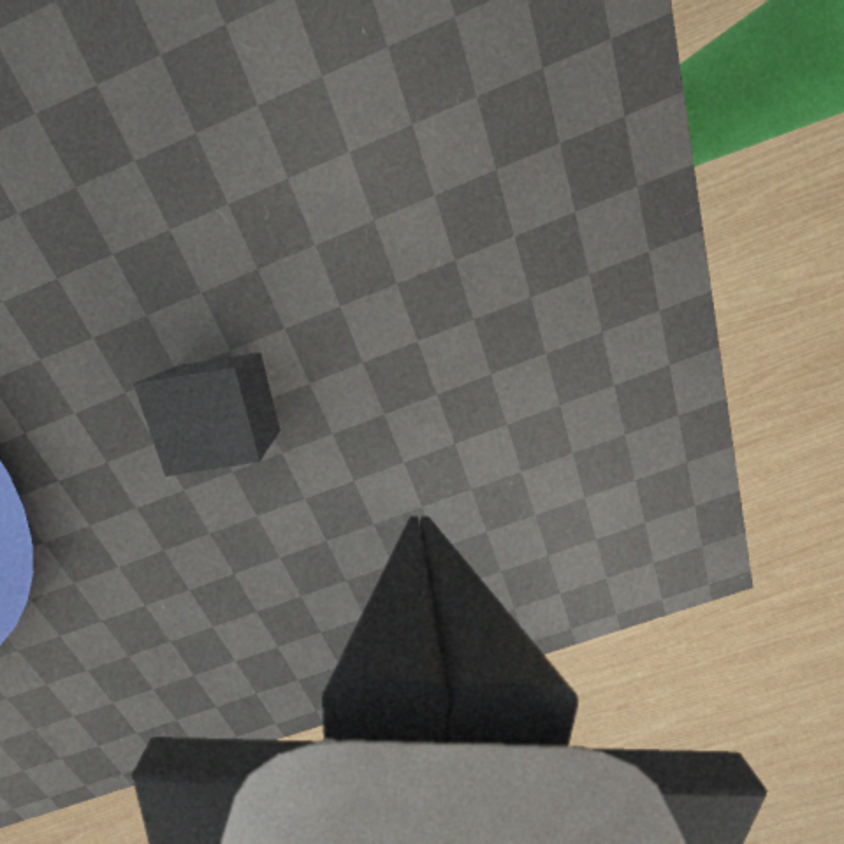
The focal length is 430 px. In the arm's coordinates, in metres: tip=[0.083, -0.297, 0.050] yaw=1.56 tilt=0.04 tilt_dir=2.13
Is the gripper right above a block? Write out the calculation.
Block: at (210, 414)
Where the gripper would land: (399, 420)
Gap right in the image ≈ -0.087 m
Gap up in the image ≈ 0.016 m
Image right, in the arm's axes = (cos(yaw), sin(yaw)) = (cos(1.56), sin(1.56)) = (0.011, 1.000)
Image up, in the arm's axes = (-sin(yaw), cos(yaw)) = (-1.000, 0.011)
Move = gap right * image right + gap up * image up = -0.087 * (0.011, 1.000) + 0.016 * (-1.000, 0.011) = (-0.017, -0.087) m
New position = tip + move = (0.083, -0.297) + (-0.017, -0.087) = (0.066, -0.384) m
Distance to move = sqrt((-0.017)^2 + (-0.087)^2) = 0.089 m
Lined up (within 0.02 m)? 0.089 >= 0.02, so no
